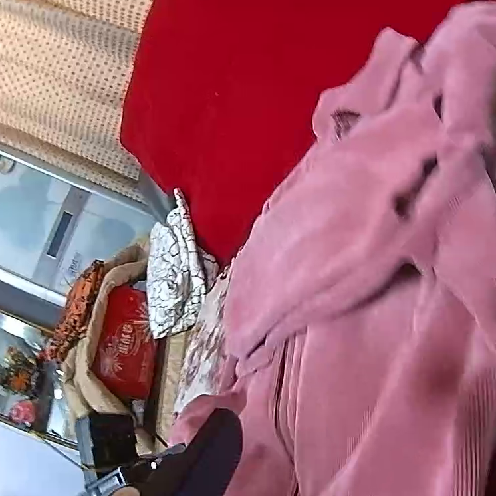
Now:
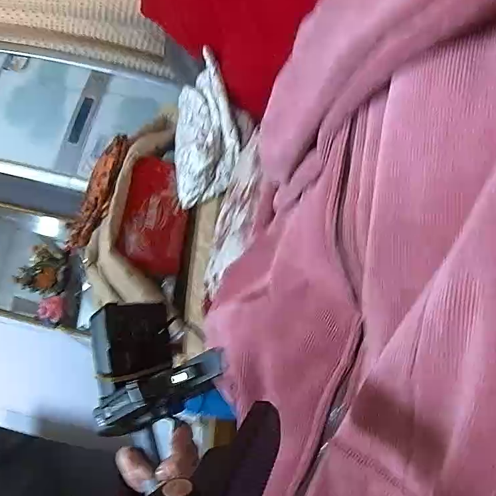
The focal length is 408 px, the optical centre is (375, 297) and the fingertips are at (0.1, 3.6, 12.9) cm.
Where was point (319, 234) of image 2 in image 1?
[266, 413]
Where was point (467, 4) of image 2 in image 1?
[346, 297]
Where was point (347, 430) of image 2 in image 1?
out of view
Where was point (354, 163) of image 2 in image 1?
[286, 375]
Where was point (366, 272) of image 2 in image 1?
[302, 457]
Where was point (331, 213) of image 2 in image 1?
[272, 403]
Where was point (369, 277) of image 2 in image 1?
[297, 460]
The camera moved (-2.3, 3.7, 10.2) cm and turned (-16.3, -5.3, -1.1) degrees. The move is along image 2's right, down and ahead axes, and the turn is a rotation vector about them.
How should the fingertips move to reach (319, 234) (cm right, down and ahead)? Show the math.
In image 1: (266, 413)
Lens distortion: too large to triangulate
Depth by eye: about 22.3 cm
Right of the camera = (x - centre x) * depth / focal length = (319 - 375) * 22.3 / 408 = -3.1 cm
Down from the camera = (y - centre y) * depth / focal length = (234 - 297) * 22.3 / 408 = -3.4 cm
From the fingertips = (right, down, depth) - fingertips = (-3.1, -3.4, 22.3) - (0.1, 3.6, 12.9) = (-3.2, -7.0, 9.4) cm
Between the fingers? no
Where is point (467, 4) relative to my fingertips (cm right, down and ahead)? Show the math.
In image 1: (346, 297)
Lens distortion: too large to triangulate
Depth by eye: about 11.4 cm
Right of the camera: about 3.2 cm
Down from the camera: about -10.4 cm
From the fingertips = (right, down, depth) - fingertips = (3.2, -10.4, 11.4) - (0.1, 3.6, 12.9) = (3.1, -14.0, -1.5) cm
Between the fingers? no
